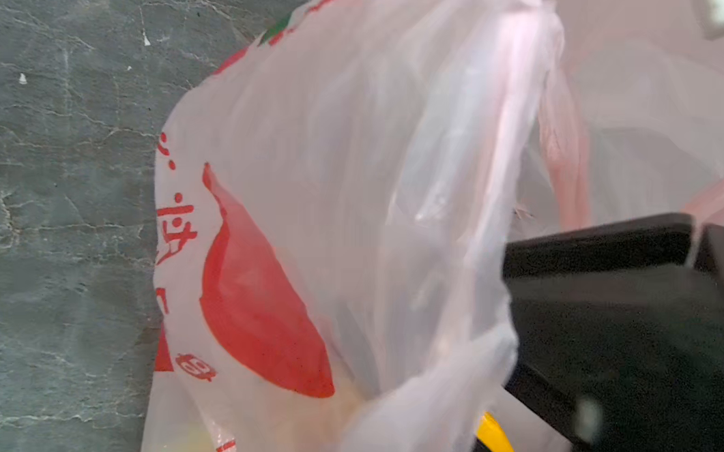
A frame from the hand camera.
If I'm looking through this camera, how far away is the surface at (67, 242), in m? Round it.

That's 0.20 meters.

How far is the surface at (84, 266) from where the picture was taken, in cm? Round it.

Estimated at 20 centimeters.

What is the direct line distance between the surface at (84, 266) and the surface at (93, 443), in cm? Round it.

7 centimeters

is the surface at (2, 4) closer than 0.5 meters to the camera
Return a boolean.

True

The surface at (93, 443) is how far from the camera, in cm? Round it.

Looks like 19 centimeters.

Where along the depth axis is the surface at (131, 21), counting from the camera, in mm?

Looks like 237 millimeters.

